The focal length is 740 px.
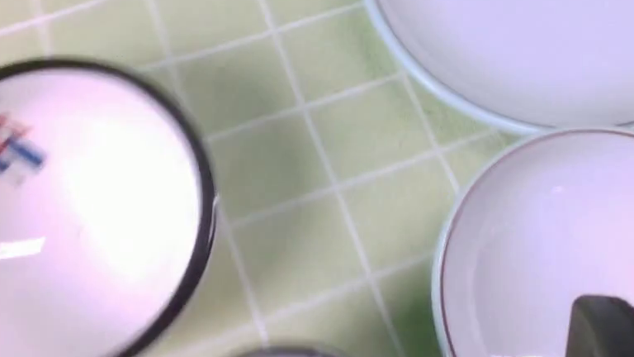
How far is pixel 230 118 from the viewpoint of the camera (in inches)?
12.35

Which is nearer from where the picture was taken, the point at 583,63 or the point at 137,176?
the point at 137,176

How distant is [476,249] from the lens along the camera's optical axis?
0.301 m

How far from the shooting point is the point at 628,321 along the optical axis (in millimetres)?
104

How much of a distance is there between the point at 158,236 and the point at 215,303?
3.5cm

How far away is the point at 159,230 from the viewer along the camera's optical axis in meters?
0.278

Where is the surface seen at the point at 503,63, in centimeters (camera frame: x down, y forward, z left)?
(-5.0, 31.9, -8.1)

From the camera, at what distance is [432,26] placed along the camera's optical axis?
32.1 cm

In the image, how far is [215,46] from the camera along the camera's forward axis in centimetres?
32.4

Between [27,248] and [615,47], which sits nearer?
[27,248]

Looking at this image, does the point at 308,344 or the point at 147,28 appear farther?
the point at 147,28

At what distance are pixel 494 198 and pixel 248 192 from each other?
0.331ft

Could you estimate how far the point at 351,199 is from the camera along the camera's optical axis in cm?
30.5

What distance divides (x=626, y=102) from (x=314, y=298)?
153 mm

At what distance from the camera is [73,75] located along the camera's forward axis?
26.3 cm

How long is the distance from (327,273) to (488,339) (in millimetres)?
68

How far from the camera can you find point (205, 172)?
25.3 centimetres

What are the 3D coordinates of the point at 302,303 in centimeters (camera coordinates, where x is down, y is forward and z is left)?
(4.9, 29.1, 0.6)

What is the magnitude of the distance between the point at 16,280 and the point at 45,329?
2.7 cm

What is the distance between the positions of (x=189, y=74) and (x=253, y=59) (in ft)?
0.093

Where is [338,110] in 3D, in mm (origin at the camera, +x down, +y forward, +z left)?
(-29, 317, -9)
